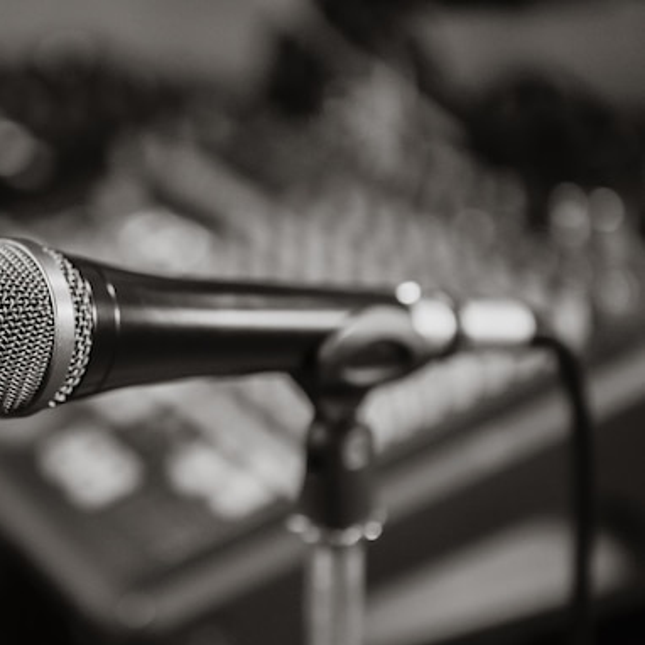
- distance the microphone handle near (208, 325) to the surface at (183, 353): 0.5 inches
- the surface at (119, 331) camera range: 19.3 inches
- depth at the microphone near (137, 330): 19.6 inches
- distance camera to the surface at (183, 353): 20.2 inches
